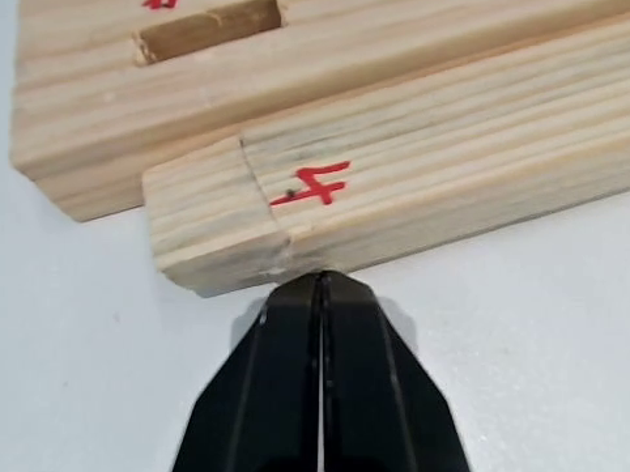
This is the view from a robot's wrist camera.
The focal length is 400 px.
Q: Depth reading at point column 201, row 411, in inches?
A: 2.4 inches
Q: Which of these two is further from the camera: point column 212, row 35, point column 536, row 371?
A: point column 212, row 35
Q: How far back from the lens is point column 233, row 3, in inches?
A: 4.1 inches
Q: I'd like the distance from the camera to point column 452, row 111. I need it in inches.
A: 3.6 inches
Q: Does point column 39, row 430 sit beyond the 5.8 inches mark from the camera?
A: no
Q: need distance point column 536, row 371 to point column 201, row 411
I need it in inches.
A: 2.7 inches
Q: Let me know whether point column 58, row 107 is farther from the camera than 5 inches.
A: no
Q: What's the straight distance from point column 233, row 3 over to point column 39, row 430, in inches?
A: 4.4 inches
